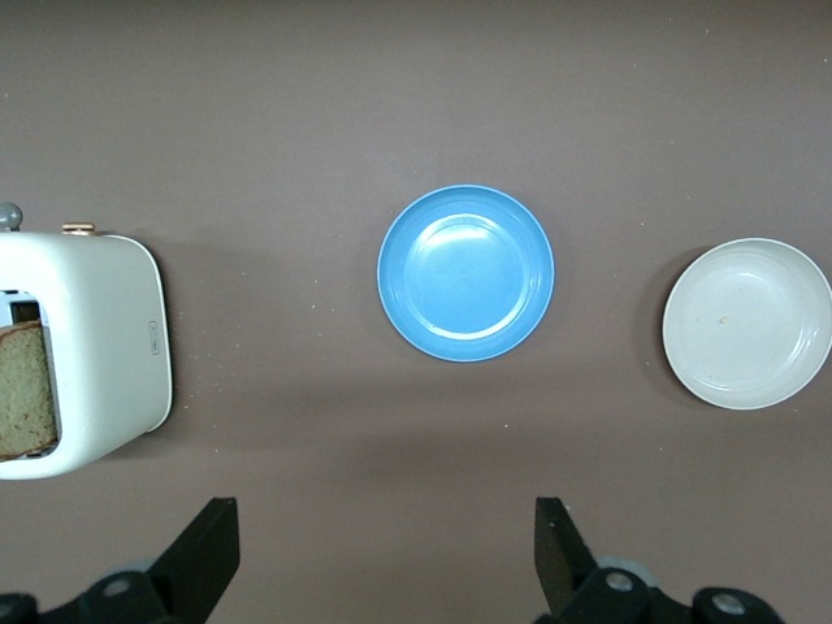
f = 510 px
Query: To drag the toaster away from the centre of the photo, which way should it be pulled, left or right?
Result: Left.
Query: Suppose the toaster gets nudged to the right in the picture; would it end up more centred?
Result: Yes.
